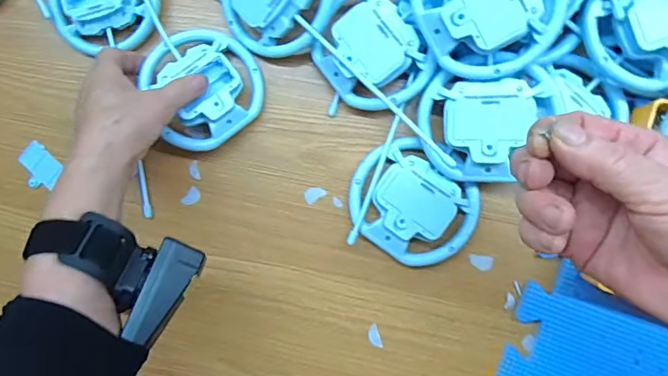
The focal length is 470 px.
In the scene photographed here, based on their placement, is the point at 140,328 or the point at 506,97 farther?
the point at 506,97

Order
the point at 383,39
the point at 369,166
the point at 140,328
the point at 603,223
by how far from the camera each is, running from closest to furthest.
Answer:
the point at 603,223, the point at 140,328, the point at 383,39, the point at 369,166

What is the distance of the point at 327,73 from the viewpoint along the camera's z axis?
1.313 feet

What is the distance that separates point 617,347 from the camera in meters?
0.410

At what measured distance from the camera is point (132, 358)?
29.2cm

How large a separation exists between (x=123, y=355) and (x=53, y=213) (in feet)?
0.319

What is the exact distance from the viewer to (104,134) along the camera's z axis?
0.302 meters

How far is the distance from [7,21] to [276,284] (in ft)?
1.198

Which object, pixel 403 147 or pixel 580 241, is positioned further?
pixel 403 147

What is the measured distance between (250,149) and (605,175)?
278 mm

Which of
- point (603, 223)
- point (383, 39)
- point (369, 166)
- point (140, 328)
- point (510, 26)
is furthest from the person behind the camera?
point (369, 166)

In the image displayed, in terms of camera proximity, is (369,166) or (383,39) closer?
(383,39)

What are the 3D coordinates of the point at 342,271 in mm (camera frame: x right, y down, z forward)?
(6, 72, 425)

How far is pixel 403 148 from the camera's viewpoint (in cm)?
40.3

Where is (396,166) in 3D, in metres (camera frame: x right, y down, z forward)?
(0.051, -0.019, 0.397)

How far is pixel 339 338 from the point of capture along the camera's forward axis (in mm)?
424

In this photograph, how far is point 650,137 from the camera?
24.0 cm

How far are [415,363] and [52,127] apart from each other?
1.304 ft

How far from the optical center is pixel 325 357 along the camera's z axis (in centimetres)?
42.4

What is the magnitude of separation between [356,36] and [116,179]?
21.1 centimetres

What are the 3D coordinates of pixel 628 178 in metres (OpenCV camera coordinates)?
(0.128, -0.005, 0.220)

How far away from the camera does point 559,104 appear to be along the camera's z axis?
1.196 ft

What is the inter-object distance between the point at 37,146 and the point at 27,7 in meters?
0.137
